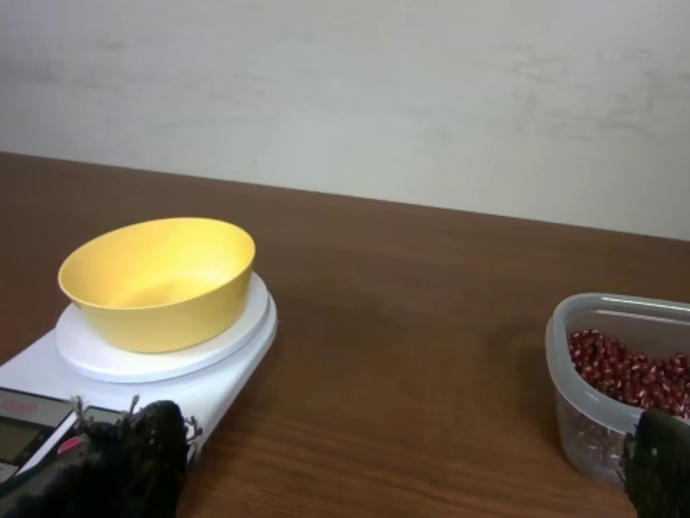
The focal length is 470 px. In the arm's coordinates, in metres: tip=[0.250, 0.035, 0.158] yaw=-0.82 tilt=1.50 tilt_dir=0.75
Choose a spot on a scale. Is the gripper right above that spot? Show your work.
Scale: pixel (16, 417)
Going straight down, the gripper lands: below the image
Gap right in the image ≈ -0.227 m
Gap up in the image ≈ 0.124 m
Image right, in the arm's axes = (cos(yaw), sin(yaw)) = (cos(-0.82), sin(-0.82)) = (0.682, -0.731)
Image up, in the arm's axes = (-sin(yaw), cos(yaw)) = (0.731, 0.682)
Move = gap right * image right + gap up * image up = -0.227 * (0.682, -0.731) + 0.124 * (0.731, 0.682) = (-0.064, 0.251) m
Target = tip + move = (0.250, 0.035) + (-0.064, 0.251) = (0.186, 0.286) m
Length of the move = sqrt((-0.064)^2 + 0.251^2) = 0.259 m
Lined up (within 0.02 m)? 0.259 >= 0.02, so no
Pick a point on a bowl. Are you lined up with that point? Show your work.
Bowl: pixel (155, 278)
Going straight down, the gripper lands: below the image
Gap right in the image ≈ -0.196 m
Gap up in the image ≈ 0.240 m
Image right, in the arm's axes = (cos(yaw), sin(yaw)) = (cos(-0.82), sin(-0.82)) = (0.682, -0.731)
Image up, in the arm's axes = (-sin(yaw), cos(yaw)) = (0.731, 0.682)
Move = gap right * image right + gap up * image up = -0.196 * (0.682, -0.731) + 0.240 * (0.731, 0.682) = (0.042, 0.307) m
Target = tip + move = (0.250, 0.035) + (0.042, 0.307) = (0.292, 0.342) m
Length of the move = sqrt(0.042^2 + 0.307^2) = 0.310 m
Lined up (within 0.02 m)? 0.310 >= 0.02, so no
